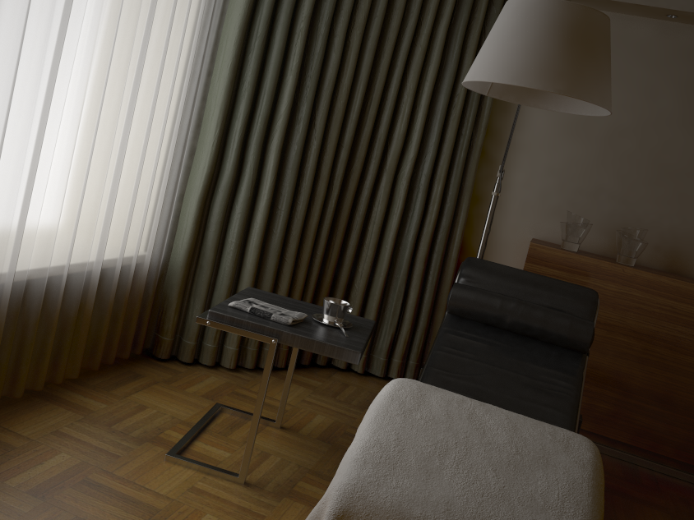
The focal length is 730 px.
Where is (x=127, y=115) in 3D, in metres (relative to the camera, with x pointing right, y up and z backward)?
(-0.82, 0.54, -2.64)

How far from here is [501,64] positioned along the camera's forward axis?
2.05 meters

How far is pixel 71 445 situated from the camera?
2.36m

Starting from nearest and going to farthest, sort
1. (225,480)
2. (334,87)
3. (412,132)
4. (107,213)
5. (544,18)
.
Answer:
(544,18)
(225,480)
(107,213)
(334,87)
(412,132)

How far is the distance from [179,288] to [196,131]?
71 centimetres

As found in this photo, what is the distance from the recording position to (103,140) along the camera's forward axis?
2.58m

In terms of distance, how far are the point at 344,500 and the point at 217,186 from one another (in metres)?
1.85

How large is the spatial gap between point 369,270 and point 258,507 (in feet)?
5.49

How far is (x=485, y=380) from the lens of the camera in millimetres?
2784

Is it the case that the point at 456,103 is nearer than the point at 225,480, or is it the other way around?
the point at 225,480

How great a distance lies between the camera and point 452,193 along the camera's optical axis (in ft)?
12.5

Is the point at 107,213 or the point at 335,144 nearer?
the point at 107,213

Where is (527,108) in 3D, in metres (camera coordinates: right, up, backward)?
(0.99, 0.84, -3.98)

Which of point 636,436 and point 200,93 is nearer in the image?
point 200,93

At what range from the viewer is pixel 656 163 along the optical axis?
383 centimetres

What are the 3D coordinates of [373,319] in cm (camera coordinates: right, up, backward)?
(14, -30, -380)

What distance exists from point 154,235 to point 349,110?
112cm

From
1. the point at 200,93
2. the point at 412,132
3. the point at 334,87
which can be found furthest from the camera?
the point at 412,132

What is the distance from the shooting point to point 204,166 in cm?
318

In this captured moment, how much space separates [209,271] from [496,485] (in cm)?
186

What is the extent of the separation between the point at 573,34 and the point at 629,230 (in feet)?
5.93

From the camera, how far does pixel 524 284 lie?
307 centimetres

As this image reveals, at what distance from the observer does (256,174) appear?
3.27 metres
